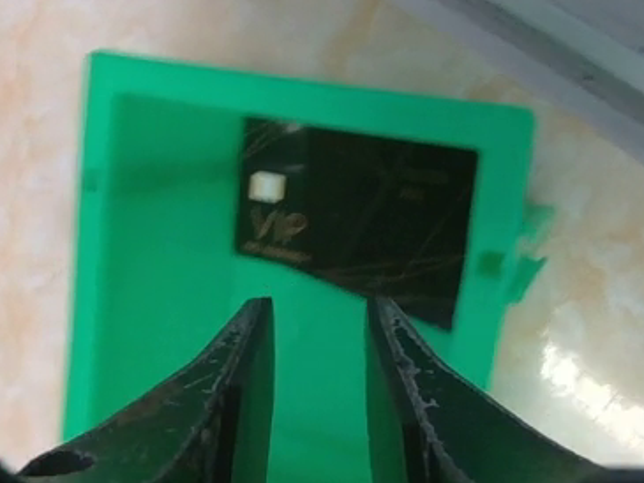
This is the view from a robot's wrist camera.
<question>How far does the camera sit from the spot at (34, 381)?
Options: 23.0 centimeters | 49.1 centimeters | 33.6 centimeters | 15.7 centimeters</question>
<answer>33.6 centimeters</answer>
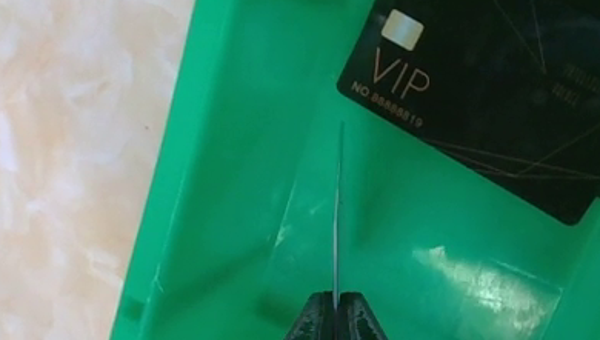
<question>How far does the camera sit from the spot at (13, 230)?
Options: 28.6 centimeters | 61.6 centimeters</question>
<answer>28.6 centimeters</answer>
